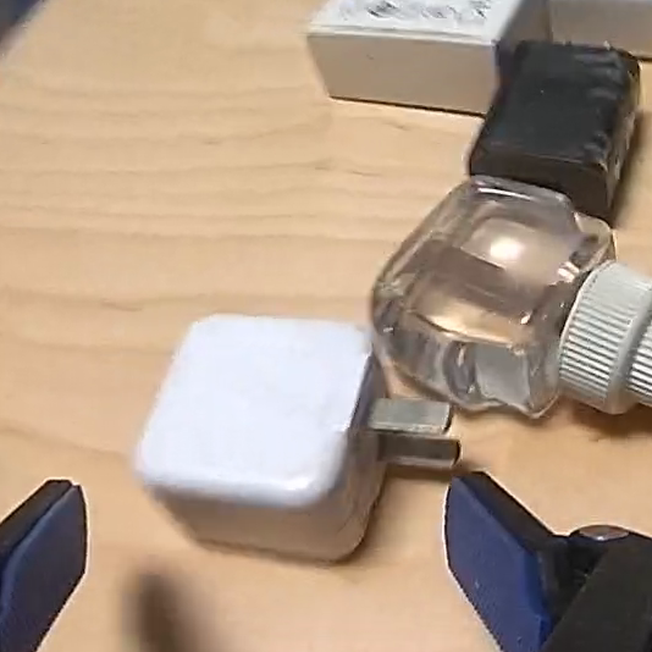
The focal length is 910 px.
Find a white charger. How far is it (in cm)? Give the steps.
Location: (272, 432)
Endpoints: (151, 414), (455, 460)
Size in pixels = √((455 − 151)² + (460 − 414)²) = 307 px
Actual size ≈ 5.9 cm
Distance = focal length × actual size / size in pixels = 910 × 5.9 / 307 = 17.5 cm
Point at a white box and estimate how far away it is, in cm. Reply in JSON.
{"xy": [423, 18], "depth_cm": 23.8}
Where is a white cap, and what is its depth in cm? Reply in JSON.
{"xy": [625, 344], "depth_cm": 15.4}
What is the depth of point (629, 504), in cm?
15.9
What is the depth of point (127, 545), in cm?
18.6
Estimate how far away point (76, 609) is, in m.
0.178
